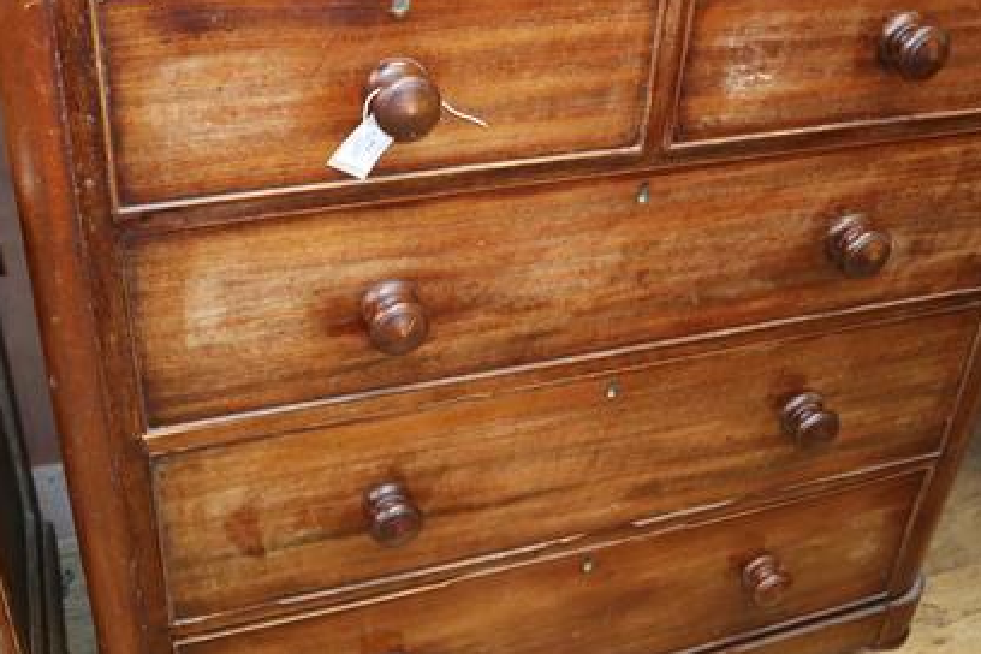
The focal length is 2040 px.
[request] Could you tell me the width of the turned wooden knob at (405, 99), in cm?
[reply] roughly 5.4 cm
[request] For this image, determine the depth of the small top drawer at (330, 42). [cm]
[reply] It's roughly 162.5 cm from the lens.
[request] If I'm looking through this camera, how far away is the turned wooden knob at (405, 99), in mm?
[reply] That's 1634 mm.
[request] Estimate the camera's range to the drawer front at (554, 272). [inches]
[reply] I'd estimate 73.1 in.
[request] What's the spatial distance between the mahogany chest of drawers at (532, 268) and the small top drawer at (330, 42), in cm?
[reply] ~32.1 cm
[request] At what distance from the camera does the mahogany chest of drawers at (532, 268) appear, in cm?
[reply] The mahogany chest of drawers at (532, 268) sits about 184.3 cm away.
